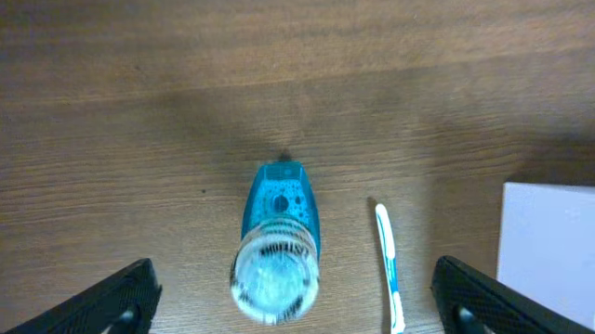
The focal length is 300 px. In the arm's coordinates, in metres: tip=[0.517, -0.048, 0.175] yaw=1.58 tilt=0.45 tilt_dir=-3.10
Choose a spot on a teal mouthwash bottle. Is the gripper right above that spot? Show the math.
Teal mouthwash bottle: at (280, 242)
Where the gripper would land: (296, 268)
Error right in the picture ≈ -0.005 m
Error up in the picture ≈ 0.008 m
Picture right, in the arm's axes = (cos(yaw), sin(yaw)) = (cos(1.58), sin(1.58)) = (-0.009, 1.000)
Picture up, in the arm's axes = (-sin(yaw), cos(yaw)) = (-1.000, -0.009)
Move = error right × picture right + error up × picture up = -0.005 × (-0.009, 1.000) + 0.008 × (-1.000, -0.009) = (-0.008, -0.005) m
Target = tip + move = (0.517, -0.048) + (-0.008, -0.005) = (0.509, -0.053) m
Length of the move = √((-0.008)² + (-0.005)²) = 0.009 m
Lined up (within 0.02 m)? 0.009 < 0.02, so yes
